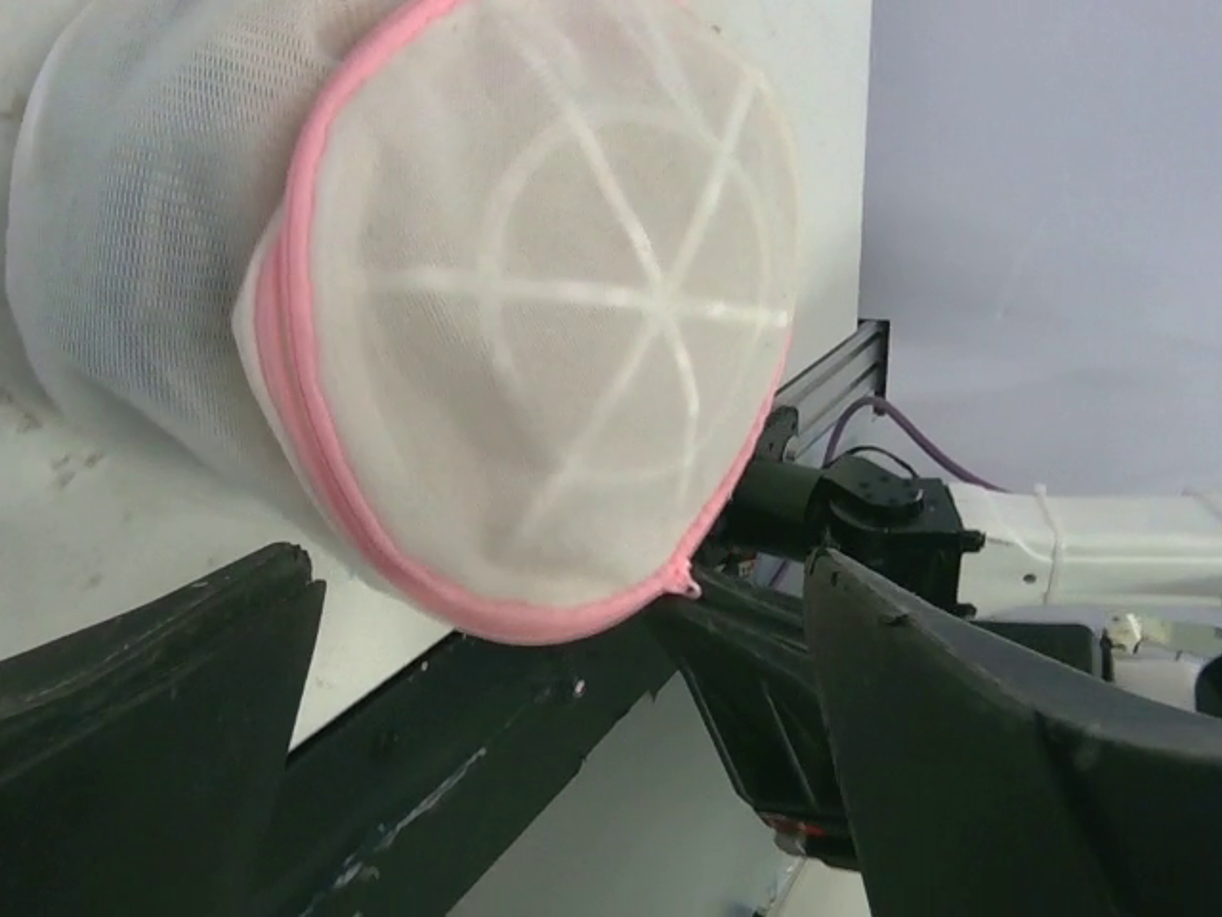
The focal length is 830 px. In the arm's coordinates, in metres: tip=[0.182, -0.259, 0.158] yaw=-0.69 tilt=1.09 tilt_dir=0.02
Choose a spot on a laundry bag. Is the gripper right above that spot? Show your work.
Laundry bag: pixel (405, 228)
Where the gripper would land: (422, 526)
Offset right in the picture ≈ 0.003 m
Offset up in the picture ≈ 0.059 m
Picture right, in the arm's axes = (cos(yaw), sin(yaw)) = (cos(-0.69), sin(-0.69)) = (0.771, -0.637)
Picture up, in the arm's axes = (-sin(yaw), cos(yaw)) = (0.637, 0.771)
Move = offset right · picture right + offset up · picture up = 0.003 · (0.771, -0.637) + 0.059 · (0.637, 0.771) = (0.040, 0.044) m
Target = tip + move = (0.182, -0.259) + (0.040, 0.044) = (0.222, -0.215) m
Distance to move = √(0.040² + 0.044²) = 0.059 m
Lined up (within 0.02 m)? 0.059 ≥ 0.02, so no
